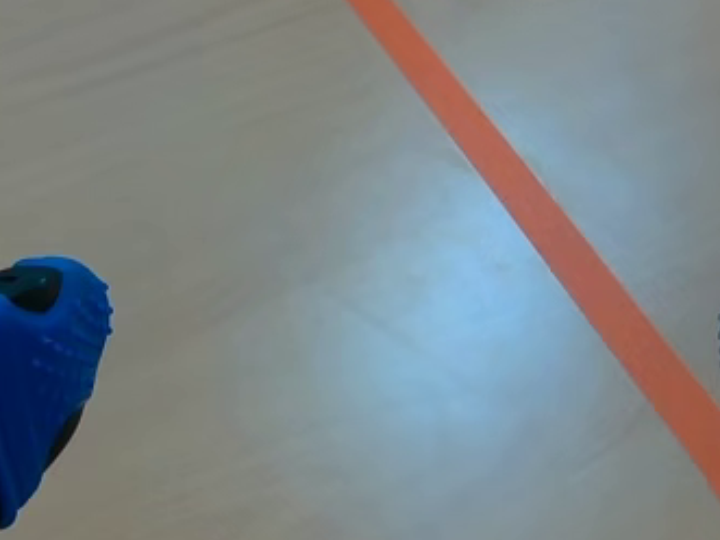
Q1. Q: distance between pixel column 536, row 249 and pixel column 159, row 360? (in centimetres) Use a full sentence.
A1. Pixel column 159, row 360 lies at a distance from pixel column 536, row 249 of about 15.4 cm.

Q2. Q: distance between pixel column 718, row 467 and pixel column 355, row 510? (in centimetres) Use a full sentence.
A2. Pixel column 355, row 510 lies at a distance from pixel column 718, row 467 of about 12.5 cm.

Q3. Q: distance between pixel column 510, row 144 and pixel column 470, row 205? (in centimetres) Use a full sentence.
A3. Pixel column 470, row 205 lies at a distance from pixel column 510, row 144 of about 3.7 cm.

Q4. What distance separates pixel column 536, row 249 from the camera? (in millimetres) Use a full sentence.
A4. The z-distance from the camera to pixel column 536, row 249 is 344 mm.

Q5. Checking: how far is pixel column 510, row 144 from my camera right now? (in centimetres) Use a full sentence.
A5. The estimated depth of pixel column 510, row 144 from the camera is 37.3 cm.

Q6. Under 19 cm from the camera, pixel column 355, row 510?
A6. No.

